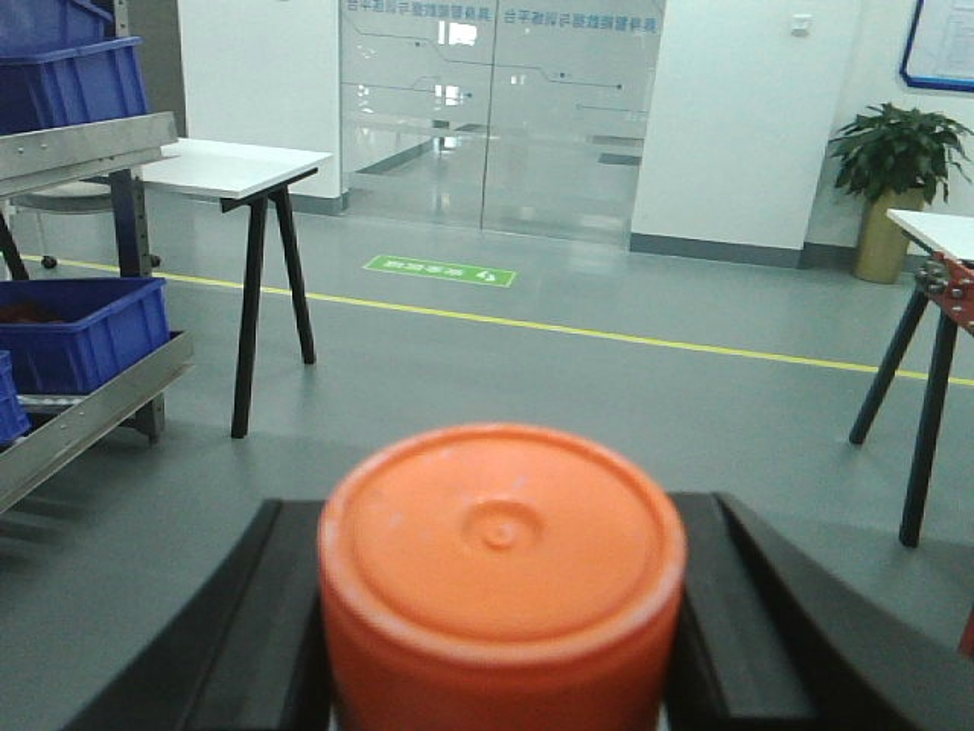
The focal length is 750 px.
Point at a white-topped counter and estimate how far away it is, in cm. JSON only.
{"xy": [245, 166], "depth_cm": 218.4}
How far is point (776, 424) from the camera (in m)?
2.49
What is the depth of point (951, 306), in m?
1.49
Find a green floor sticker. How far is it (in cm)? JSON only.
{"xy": [439, 273], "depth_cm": 380.2}
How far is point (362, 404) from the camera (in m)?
2.41
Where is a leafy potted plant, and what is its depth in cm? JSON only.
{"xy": [898, 169], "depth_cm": 396.2}
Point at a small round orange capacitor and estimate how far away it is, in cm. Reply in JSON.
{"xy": [501, 539], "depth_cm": 8.3}
